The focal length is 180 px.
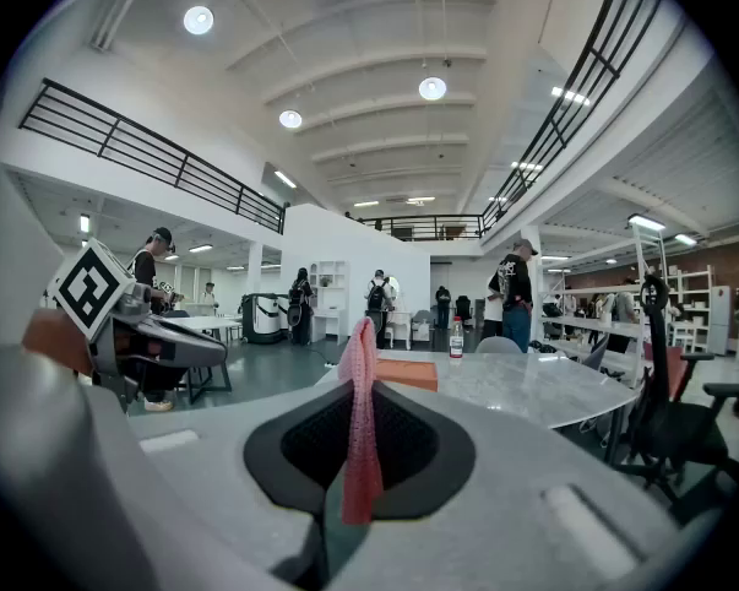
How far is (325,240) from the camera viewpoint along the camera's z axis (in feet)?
14.922

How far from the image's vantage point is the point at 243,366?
2.332 meters

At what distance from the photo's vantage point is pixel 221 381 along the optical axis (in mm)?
1733

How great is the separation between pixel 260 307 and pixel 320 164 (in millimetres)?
5984

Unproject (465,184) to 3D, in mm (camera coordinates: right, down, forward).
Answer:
(3758, -4308, 6132)

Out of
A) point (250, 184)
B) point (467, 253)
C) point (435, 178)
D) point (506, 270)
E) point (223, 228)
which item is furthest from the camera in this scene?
point (435, 178)

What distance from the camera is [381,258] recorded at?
14.028 ft

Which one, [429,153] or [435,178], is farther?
[435,178]

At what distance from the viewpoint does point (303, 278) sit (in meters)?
3.824

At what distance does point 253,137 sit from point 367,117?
131.82 inches

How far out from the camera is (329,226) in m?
4.545

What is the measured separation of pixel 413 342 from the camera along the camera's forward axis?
4.014 metres

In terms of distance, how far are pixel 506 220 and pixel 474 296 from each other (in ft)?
10.079

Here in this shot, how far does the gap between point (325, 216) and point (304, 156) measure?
341.4cm

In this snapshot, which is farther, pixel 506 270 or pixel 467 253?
pixel 467 253

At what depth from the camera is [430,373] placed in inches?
22.80

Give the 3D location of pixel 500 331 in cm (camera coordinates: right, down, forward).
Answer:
(179.5, 50.4, 223.0)

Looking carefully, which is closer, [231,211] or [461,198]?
[231,211]

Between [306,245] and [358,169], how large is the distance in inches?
170.84

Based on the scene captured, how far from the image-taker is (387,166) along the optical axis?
630.9cm

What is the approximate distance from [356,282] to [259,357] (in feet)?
8.517

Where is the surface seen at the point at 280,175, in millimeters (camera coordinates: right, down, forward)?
(-3146, -4208, 5448)

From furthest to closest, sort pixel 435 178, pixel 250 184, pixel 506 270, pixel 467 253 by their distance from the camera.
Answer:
pixel 435 178 > pixel 467 253 > pixel 250 184 > pixel 506 270
